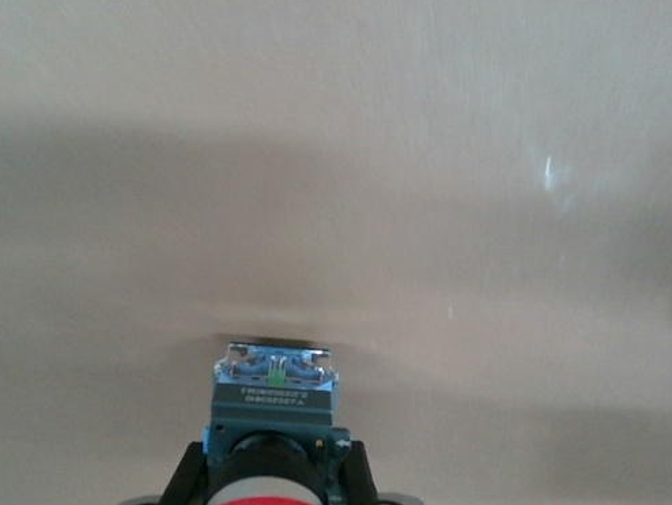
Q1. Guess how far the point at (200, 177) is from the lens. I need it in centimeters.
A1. About 16.1 centimeters

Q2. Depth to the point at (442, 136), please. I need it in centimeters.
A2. About 16.5 centimeters

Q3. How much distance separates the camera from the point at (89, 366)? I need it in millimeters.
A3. About 174 millimeters

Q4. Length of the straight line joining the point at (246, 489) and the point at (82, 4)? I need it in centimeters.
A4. About 13.6 centimeters

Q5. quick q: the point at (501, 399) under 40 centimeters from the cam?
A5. Yep

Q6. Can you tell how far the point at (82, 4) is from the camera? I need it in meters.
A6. About 0.146 meters

